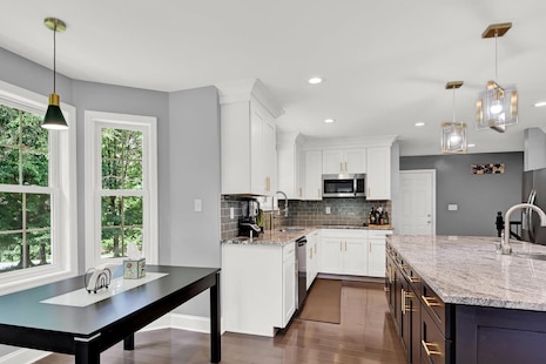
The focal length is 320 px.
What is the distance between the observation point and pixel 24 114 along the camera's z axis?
2609 millimetres

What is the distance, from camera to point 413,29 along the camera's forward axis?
2284 mm

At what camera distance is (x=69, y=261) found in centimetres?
277

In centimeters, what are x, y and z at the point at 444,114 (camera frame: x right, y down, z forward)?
(212, -82, 426)

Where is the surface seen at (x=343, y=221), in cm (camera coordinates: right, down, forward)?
(129, 75, 606)

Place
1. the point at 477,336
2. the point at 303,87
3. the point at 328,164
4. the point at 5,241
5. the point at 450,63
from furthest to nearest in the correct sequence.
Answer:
the point at 328,164 > the point at 303,87 > the point at 450,63 > the point at 5,241 > the point at 477,336

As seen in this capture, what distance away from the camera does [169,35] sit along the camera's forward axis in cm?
228

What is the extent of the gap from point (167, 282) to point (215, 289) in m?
0.53

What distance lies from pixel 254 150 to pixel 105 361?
2241 millimetres

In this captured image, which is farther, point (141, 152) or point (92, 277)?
point (141, 152)

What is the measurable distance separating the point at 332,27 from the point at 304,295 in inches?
116

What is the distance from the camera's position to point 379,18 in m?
2.14

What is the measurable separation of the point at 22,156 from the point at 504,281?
335 centimetres

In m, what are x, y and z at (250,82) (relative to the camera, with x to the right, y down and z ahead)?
(-0.22, -0.90, 3.07)

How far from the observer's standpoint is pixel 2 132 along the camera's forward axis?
8.00 feet

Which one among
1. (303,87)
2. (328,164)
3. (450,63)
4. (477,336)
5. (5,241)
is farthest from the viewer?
(328,164)

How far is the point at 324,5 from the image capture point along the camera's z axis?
6.54 ft

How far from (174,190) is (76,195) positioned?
875 mm

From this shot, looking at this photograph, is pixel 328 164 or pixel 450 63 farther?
pixel 328 164

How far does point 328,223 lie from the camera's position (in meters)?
6.11

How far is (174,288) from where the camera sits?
1.89 meters

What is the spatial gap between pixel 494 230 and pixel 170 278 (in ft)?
23.5
